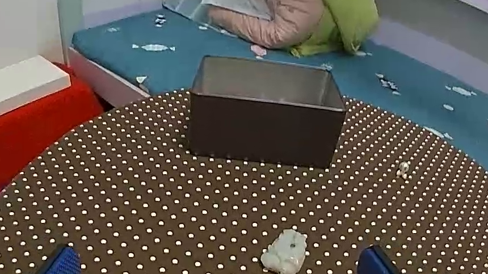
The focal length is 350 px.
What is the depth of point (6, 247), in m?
0.230
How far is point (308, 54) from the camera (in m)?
1.337
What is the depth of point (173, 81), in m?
1.074
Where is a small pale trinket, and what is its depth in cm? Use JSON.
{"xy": [404, 170], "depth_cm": 33.7}
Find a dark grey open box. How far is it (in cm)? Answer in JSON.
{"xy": [265, 119], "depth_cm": 31.1}
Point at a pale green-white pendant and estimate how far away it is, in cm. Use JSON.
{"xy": [284, 252], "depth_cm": 24.5}
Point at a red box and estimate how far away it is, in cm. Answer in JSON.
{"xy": [32, 125], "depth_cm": 107.5}
